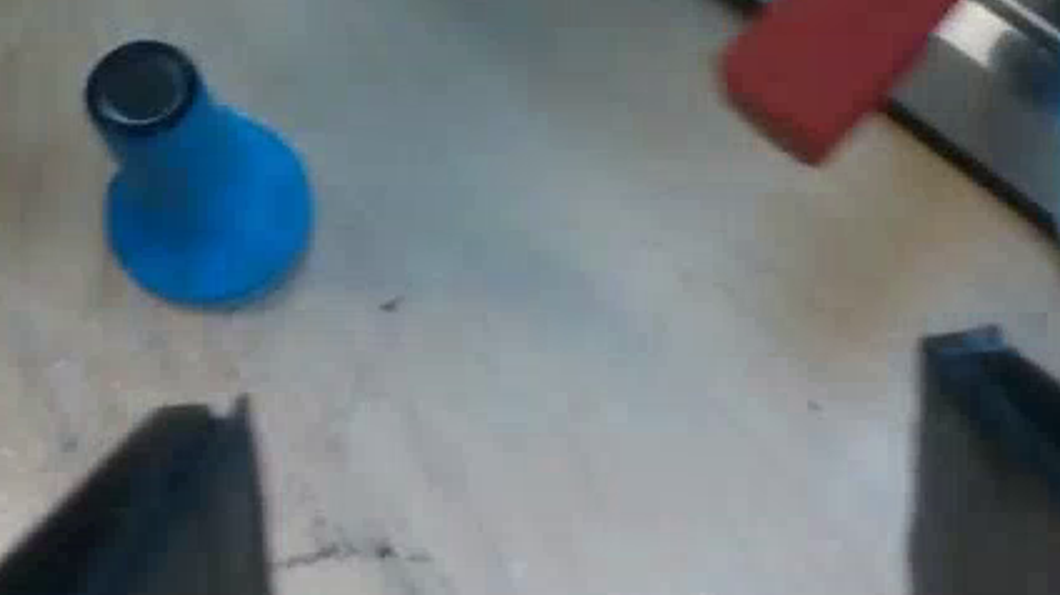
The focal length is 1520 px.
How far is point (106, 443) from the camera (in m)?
0.36
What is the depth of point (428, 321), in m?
0.37
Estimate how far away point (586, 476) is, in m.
0.35
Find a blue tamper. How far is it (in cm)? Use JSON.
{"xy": [198, 201], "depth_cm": 35.0}
